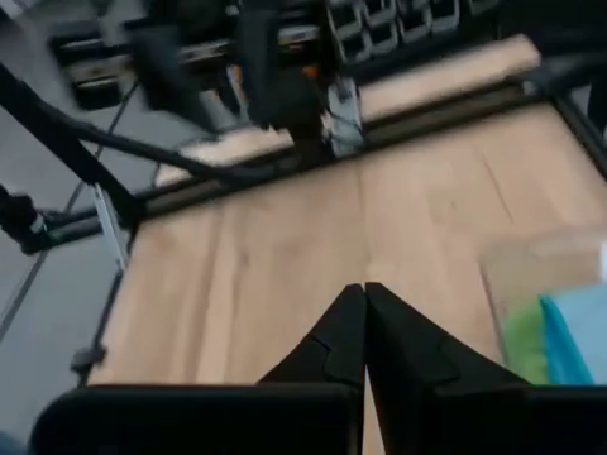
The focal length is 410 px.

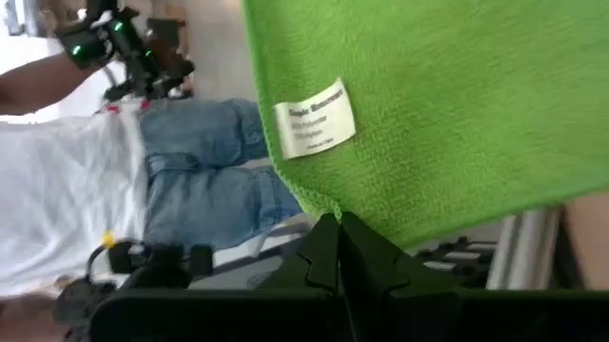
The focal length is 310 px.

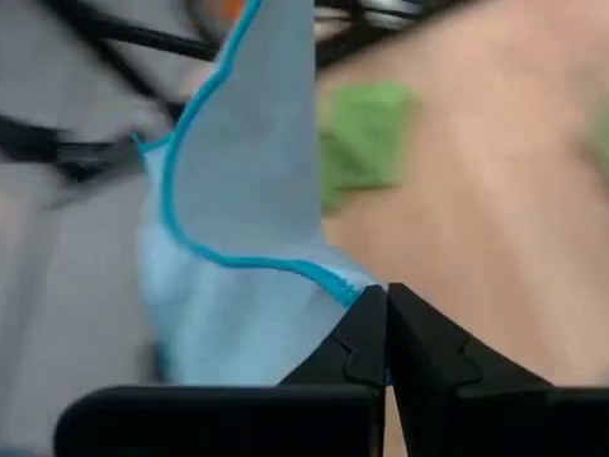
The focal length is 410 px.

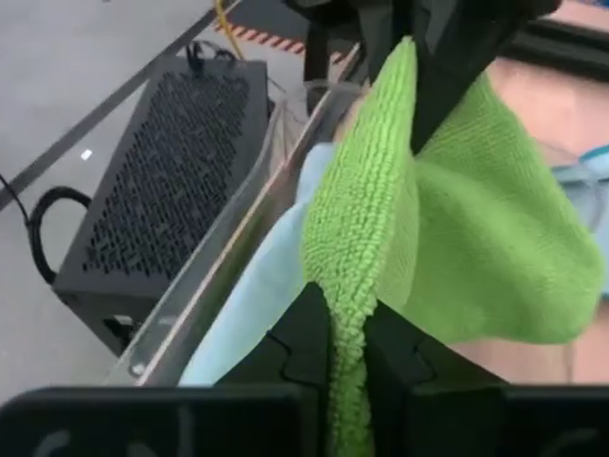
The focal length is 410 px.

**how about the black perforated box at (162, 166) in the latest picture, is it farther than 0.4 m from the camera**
Yep.

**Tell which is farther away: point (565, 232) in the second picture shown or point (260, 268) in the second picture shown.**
Point (260, 268) in the second picture shown.

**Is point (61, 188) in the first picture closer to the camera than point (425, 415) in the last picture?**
Nope.

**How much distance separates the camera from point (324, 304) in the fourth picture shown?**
0.090 m.

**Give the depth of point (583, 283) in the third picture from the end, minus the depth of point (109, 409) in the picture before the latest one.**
0.148 m.

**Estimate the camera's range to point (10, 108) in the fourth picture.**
1.600 m.

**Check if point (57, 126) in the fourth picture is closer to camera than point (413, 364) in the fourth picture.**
Nope.

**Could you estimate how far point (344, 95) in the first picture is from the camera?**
0.752 m.

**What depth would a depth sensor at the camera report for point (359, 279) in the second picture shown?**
0.076 m.

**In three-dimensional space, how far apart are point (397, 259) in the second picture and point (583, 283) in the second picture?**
0.193 m.

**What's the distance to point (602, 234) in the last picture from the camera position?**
0.303 m.

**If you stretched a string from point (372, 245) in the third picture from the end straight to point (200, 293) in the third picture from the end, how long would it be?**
0.052 m.

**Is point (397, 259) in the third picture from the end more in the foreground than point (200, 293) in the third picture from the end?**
Nope.

